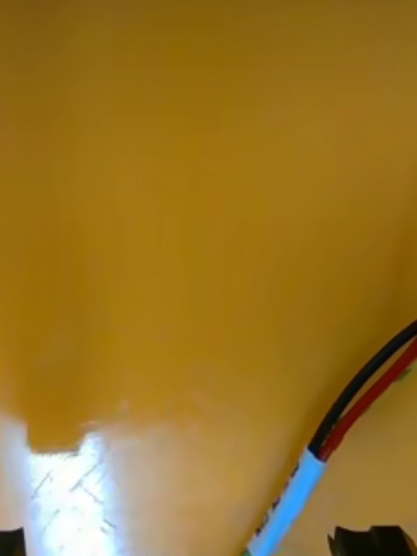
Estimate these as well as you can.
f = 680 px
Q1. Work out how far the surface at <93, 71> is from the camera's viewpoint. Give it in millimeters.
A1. 106 millimeters

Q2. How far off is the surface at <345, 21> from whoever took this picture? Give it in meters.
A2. 0.105 meters

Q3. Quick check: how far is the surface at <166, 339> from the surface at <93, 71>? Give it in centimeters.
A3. 4.8 centimeters

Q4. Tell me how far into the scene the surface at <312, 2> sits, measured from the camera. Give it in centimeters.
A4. 10.4 centimeters

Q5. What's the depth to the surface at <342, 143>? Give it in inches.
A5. 4.4 inches

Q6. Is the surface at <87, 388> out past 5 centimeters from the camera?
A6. yes

